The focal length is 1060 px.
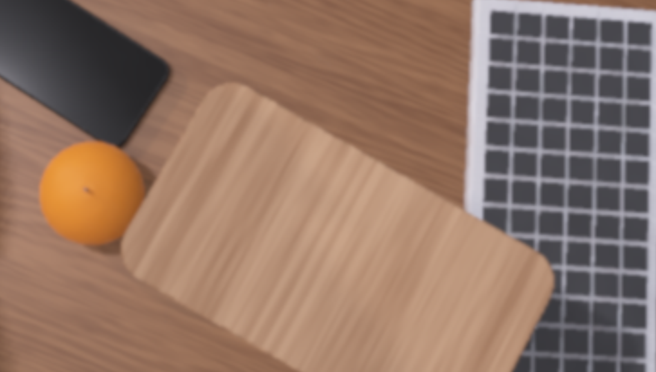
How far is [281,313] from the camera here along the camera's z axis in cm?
47.3

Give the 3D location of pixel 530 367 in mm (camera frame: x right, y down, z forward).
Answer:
(131, 117, 708)

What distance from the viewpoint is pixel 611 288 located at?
717mm

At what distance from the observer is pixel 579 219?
2.356 ft

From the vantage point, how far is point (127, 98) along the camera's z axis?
70.0 centimetres

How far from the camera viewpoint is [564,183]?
71.9 centimetres

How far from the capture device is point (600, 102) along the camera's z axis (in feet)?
2.38

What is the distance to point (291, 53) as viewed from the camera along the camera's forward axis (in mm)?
722

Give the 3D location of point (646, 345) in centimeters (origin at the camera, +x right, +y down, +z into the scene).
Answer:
(20.7, 10.4, 71.7)

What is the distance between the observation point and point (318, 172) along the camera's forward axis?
1.572 ft

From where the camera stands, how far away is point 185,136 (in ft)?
1.55
